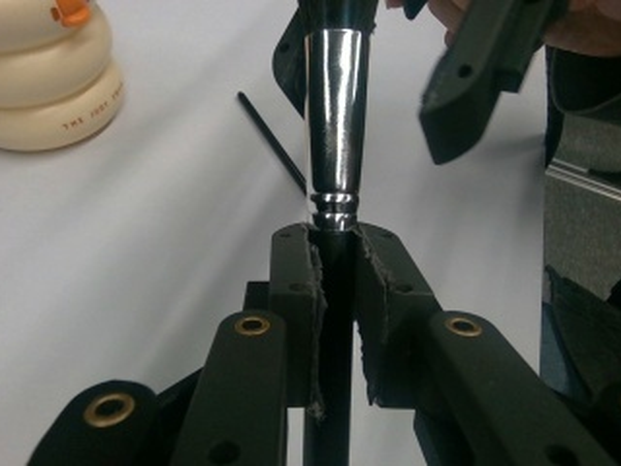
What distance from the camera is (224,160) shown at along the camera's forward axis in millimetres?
270

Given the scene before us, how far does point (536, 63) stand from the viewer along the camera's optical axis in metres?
0.392

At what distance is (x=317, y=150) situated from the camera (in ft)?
0.292

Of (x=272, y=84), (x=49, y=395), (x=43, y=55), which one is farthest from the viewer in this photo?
(x=272, y=84)

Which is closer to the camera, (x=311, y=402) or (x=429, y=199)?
(x=311, y=402)

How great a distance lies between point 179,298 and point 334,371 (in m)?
0.142

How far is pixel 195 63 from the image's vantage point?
0.326 m

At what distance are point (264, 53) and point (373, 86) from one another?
9.3 centimetres

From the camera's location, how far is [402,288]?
0.078 meters

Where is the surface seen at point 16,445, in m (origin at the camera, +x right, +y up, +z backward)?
(-0.119, -0.086, -0.165)

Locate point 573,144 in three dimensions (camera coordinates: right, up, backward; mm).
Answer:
(827, 278, -1349)

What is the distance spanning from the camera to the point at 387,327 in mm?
75

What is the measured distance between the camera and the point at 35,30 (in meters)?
0.197

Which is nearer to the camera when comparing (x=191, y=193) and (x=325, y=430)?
(x=325, y=430)

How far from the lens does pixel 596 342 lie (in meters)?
0.340

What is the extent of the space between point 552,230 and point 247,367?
1255 millimetres

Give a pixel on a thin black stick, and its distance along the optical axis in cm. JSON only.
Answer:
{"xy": [272, 140], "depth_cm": 28.1}

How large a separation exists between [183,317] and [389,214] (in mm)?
136
